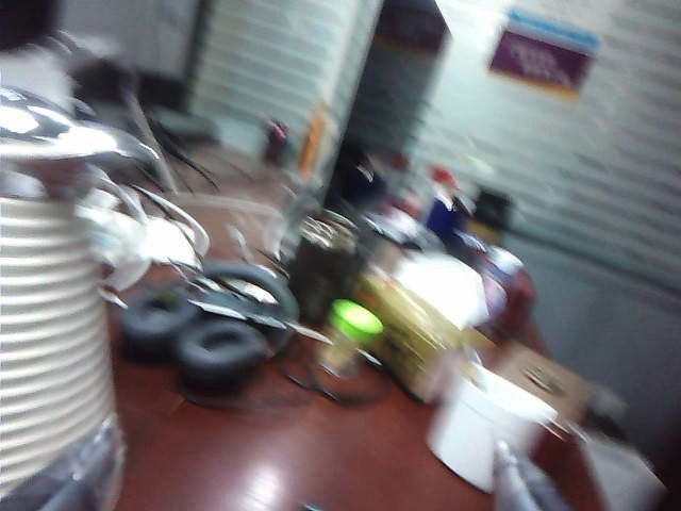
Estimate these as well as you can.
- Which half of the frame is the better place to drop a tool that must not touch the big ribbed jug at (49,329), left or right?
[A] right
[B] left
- A
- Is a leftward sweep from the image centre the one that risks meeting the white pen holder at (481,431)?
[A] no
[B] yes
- A
